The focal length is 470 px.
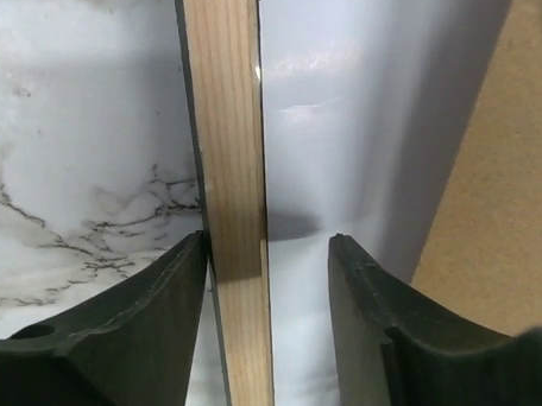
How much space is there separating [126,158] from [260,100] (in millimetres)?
44

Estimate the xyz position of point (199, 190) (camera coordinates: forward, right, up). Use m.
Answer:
(0.148, -0.023, 0.004)

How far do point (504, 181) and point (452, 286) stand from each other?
0.129ft

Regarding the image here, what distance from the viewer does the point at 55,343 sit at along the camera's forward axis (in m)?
0.07

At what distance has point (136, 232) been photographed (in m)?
0.15

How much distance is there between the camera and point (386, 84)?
13.8cm

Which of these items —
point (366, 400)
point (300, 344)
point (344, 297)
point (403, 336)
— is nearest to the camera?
point (403, 336)

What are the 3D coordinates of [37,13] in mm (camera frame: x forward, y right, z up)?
(110, -55, 45)

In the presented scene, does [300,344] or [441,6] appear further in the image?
[300,344]

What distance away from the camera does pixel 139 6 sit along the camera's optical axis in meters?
0.12

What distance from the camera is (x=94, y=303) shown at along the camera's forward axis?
0.299ft

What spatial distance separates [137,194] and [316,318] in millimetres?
92

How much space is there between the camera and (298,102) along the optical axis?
0.446ft

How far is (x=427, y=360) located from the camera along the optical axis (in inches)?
2.03

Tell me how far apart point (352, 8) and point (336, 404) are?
0.19m

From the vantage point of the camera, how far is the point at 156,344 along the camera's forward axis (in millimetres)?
93
